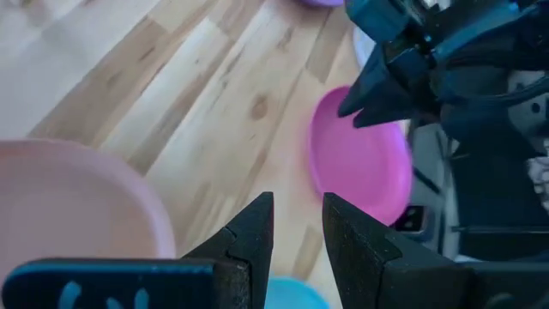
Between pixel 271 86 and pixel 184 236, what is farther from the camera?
pixel 271 86

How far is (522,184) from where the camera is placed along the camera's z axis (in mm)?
1718

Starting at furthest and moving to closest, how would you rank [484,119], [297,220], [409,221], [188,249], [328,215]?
[409,221] → [297,220] → [188,249] → [484,119] → [328,215]

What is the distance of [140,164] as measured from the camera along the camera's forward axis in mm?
252

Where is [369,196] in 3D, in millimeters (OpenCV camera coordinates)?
(132, 57, 394)

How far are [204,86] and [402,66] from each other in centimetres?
20.0

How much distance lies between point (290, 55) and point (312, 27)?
0.076 meters

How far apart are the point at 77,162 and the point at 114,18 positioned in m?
0.146

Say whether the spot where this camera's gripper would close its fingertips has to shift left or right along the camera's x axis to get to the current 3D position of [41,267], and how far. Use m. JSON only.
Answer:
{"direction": "left", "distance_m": 0.039}

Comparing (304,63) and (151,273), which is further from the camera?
(304,63)

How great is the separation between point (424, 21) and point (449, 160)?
2393 millimetres

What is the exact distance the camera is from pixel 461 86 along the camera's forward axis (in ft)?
0.572

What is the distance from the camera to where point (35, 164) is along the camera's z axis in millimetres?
212

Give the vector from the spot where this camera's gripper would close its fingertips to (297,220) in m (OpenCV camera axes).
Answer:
(0.014, 0.055, 0.217)

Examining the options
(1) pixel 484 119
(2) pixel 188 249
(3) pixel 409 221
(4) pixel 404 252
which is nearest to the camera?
(4) pixel 404 252

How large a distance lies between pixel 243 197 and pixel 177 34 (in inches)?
7.46

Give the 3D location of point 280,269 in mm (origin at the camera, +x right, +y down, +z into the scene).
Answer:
(5, 122, 302)

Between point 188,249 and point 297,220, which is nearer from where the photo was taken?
point 188,249

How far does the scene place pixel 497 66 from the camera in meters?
0.164

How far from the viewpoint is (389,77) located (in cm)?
20.0

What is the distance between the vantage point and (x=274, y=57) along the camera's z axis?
36.5cm

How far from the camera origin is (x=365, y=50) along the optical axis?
0.466 m

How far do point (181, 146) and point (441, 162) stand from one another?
2.367 m

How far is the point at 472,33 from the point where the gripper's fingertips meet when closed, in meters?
0.153

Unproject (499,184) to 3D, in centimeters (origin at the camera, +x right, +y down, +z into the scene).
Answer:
(149.3, 18.7, 183.6)

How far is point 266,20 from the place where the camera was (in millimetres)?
372

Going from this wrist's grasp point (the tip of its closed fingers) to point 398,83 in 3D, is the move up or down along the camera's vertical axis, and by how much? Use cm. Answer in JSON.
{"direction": "up", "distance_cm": 7.4}
